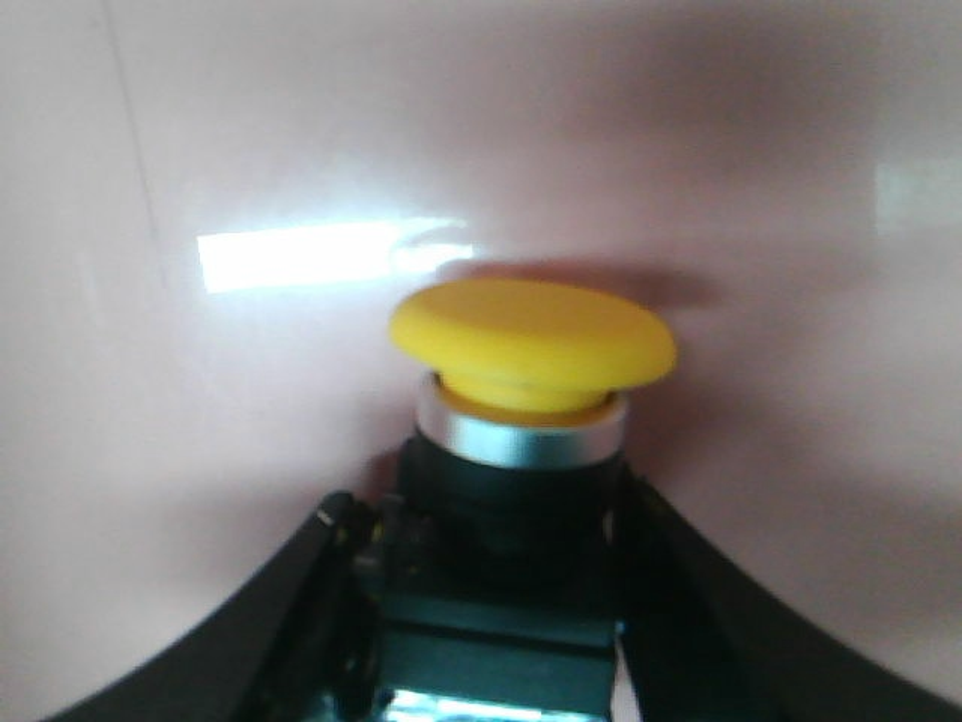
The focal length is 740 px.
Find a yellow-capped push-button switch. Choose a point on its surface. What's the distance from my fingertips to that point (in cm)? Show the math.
Where the fingertips would meet: at (495, 546), depth ≈ 11.7 cm
Yellow-capped push-button switch: at (529, 346), depth ≈ 8.9 cm
Ahead = object depth − fingertip depth = 8.9 − 11.7 = -2.8 cm
Right of the fingertips ≈ 0.3 cm
Down from the fingertips ≈ -3.2 cm
Straight-line distance = √(ahead² + right² + down²) = √((-2.8)² + 0.3² + (-3.2)²) = 4.3 cm
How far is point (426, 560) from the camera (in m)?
0.10
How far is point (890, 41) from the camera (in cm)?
11.9
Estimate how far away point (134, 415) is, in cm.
13.9
